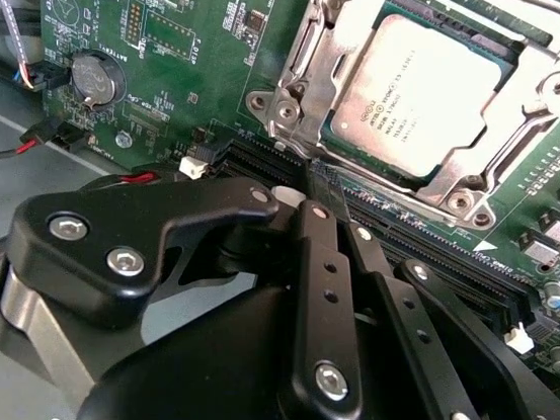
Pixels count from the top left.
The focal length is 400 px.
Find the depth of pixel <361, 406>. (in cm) 6.1
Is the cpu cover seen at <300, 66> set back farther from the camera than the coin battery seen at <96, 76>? No.
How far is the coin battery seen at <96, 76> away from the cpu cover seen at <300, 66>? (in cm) 8.6
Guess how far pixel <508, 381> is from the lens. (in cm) 8.6
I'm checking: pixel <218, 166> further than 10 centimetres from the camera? Yes.
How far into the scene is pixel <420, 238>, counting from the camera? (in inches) 6.2
